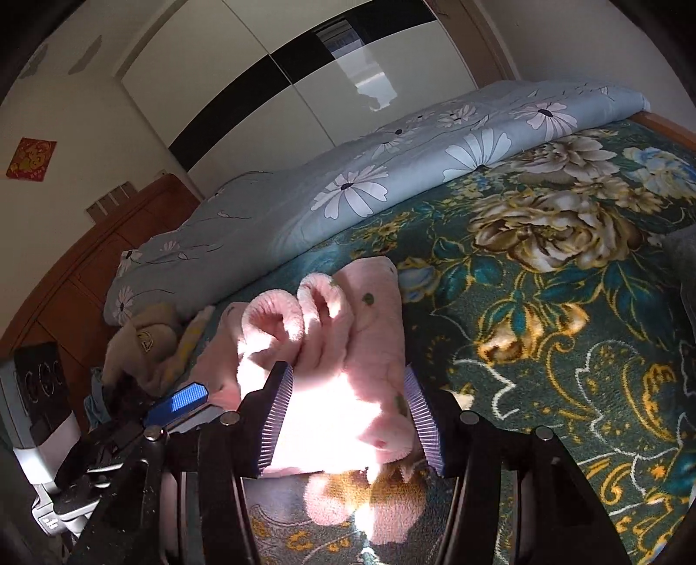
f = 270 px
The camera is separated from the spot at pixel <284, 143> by 1484 millimetres.
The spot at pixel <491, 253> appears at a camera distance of 260 millimetres.
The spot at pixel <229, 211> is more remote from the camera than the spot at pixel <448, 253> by 802 millimetres.
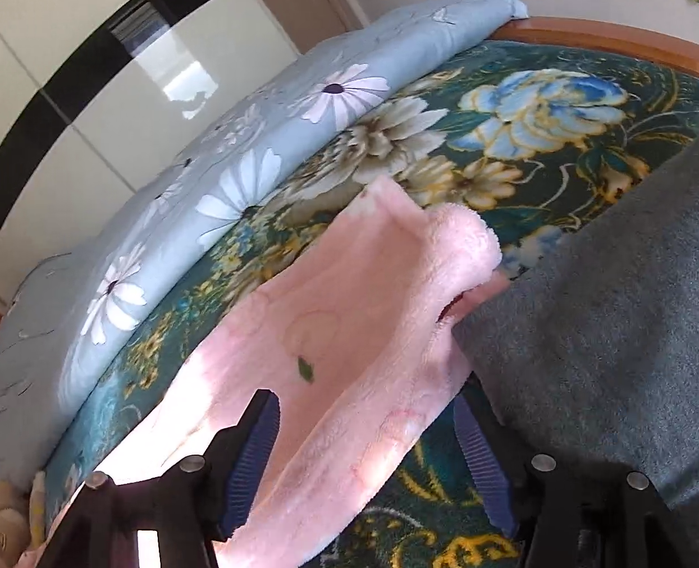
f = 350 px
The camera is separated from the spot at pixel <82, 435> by 386 millimetres.
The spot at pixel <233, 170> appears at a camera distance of 420 millimetres.
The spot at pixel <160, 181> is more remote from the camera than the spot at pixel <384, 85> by 514 millimetres.
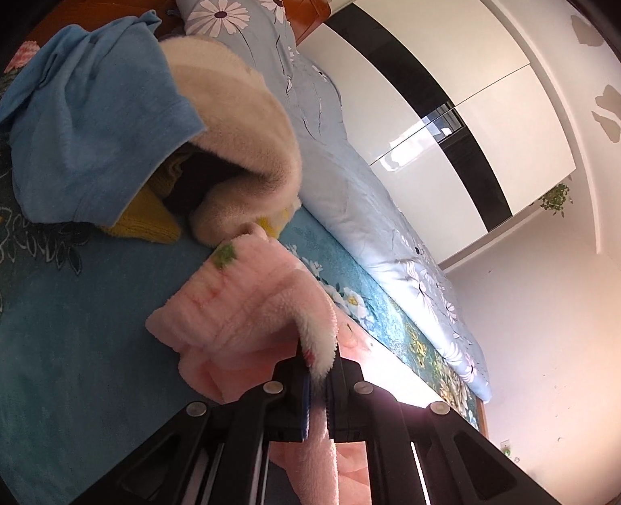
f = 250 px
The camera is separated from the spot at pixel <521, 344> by 1630 millimetres.
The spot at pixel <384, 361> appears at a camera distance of 389 millimetres.
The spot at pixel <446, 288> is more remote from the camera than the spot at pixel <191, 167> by 1084 millimetres.
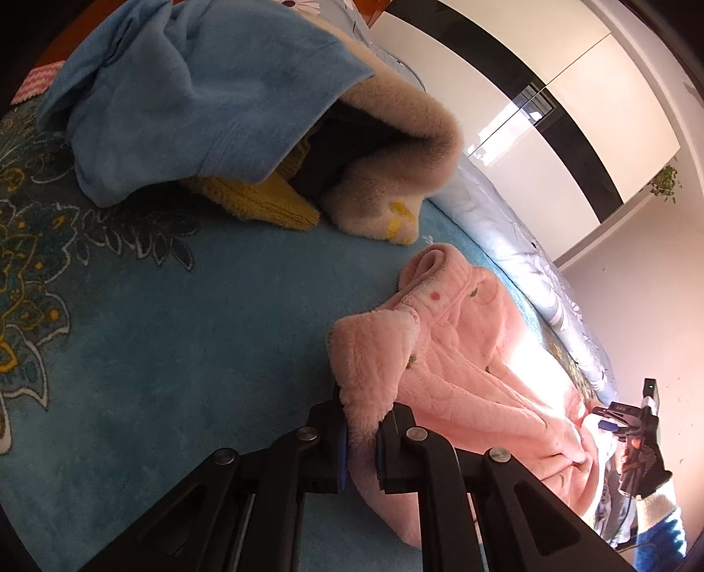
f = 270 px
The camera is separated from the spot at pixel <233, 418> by 102 millimetres.
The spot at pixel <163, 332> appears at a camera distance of 100 millimetres.
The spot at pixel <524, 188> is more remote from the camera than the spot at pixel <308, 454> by 1292 millimetres.
